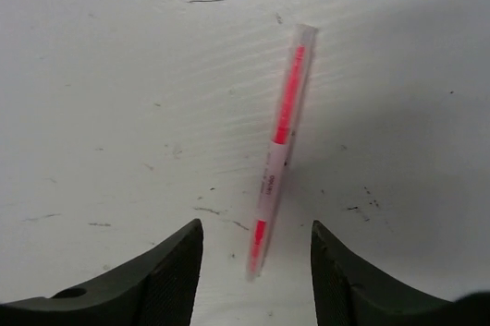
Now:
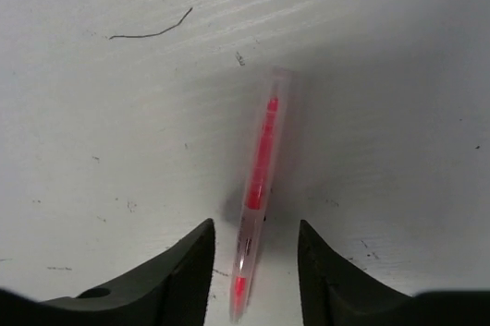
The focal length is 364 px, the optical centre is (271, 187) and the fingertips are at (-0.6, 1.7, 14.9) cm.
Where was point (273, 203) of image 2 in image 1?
[294, 146]
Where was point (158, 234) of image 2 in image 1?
[194, 182]
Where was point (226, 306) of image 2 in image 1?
[242, 266]
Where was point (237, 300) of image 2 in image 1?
[254, 259]
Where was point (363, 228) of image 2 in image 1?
[366, 173]
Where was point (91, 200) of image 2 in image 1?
[145, 147]
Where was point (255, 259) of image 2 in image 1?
[274, 208]
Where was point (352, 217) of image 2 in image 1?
[357, 162]
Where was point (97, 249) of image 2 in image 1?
[139, 201]
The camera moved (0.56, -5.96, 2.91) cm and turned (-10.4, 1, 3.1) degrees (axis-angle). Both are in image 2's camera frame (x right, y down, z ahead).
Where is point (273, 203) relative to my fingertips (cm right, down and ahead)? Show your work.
In image 1: (294, 146)
Lens distortion: small
With the camera's turn undone = (294, 146) rotated by (10.4, -1, -3.1) degrees = (284, 76)
Parallax in y = 76 − 203 = -127 px
Pixels from centre = 76 − 187 = -111 px
Depth = (focal length × move down − pixels from centre × move ahead) ÷ parallax = (364 × (-5.96) − (-111) × 2.91) ÷ (-127) = (-2169.44 − (-323.01)) ÷ (-127) = -1846.43 ÷ (-127) = 14.5 cm
Right of the camera = (x − centre x) × depth ÷ focal length = (273 − 271) × 14.5 ÷ 364 = 0.1 cm
Down from the camera = (y − centre y) × depth ÷ focal length = (203 − 187) × 14.5 ÷ 364 = 0.6 cm
From the fingertips = (right, down, depth) − fingertips = (0.1, 0.6, 14.5) − (-0.6, 1.7, 14.9) = (0.7, -1.1, -0.4) cm
Between the fingers? maybe
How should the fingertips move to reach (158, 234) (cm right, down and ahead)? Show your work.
In image 1: (194, 182)
Lens distortion: small
With the camera's turn undone = (194, 182) rotated by (10.4, -1, -3.1) degrees = (184, 119)
Parallax in y = 119 − 234 = -115 px
Pixels from centre = 119 − 187 = -68 px
Depth = (focal length × move down − pixels from centre × move ahead) ÷ parallax = (364 × (-5.96) − (-68) × 2.91) ÷ (-115) = (-2169.44 − (-197.88)) ÷ (-115) = -1971.56 ÷ (-115) = 17.1 cm
Right of the camera = (x − centre x) × depth ÷ focal length = (158 − 271) × 17.1 ÷ 364 = -5.3 cm
Down from the camera = (y − centre y) × depth ÷ focal length = (234 − 187) × 17.1 ÷ 364 = 2.2 cm
From the fingertips = (right, down, depth) − fingertips = (-5.3, 2.2, 17.1) − (-0.6, 1.7, 14.9) = (-4.7, 0.5, 2.2) cm
Between the fingers? no
